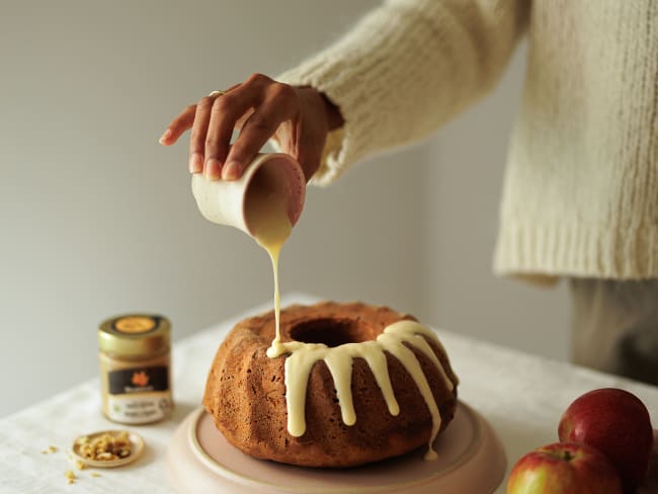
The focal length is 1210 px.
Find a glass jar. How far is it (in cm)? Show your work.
Pixel: (136, 368)
Opposite edges: (134, 314), (138, 423)
Size in pixels = √((138 - 134)² + (423 - 314)²) = 109 px
Real size ≈ 10.6 cm
Distance = focal length × real size / size in pixels = 1210 × 10.6 / 109 = 117.7 cm
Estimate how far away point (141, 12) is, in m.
1.487
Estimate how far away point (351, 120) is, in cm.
118.4
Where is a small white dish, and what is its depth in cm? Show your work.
Pixel: (109, 463)
Opposite edges: (72, 451), (144, 446)
Size in pixels = √((144 - 72)² + (451 - 446)²) = 72 px
Real size ≈ 6.7 cm
Distance = focal length × real size / size in pixels = 1210 × 6.7 / 72 = 112.6 cm
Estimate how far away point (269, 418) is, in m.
1.030
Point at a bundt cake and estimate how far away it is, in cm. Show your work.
Pixel: (331, 385)
Opposite edges: (206, 389), (457, 383)
Size in pixels = √((457 - 206)² + (389 - 383)²) = 251 px
Real size ≈ 21.6 cm
Distance = focal length × real size / size in pixels = 1210 × 21.6 / 251 = 104.1 cm
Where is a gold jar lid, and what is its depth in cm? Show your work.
Pixel: (135, 335)
Opposite edges: (98, 338), (169, 332)
Size in pixels = √((169 - 98)² + (338 - 332)²) = 71 px
Real size ≈ 6.8 cm
Distance = focal length × real size / size in pixels = 1210 × 6.8 / 71 = 115.9 cm
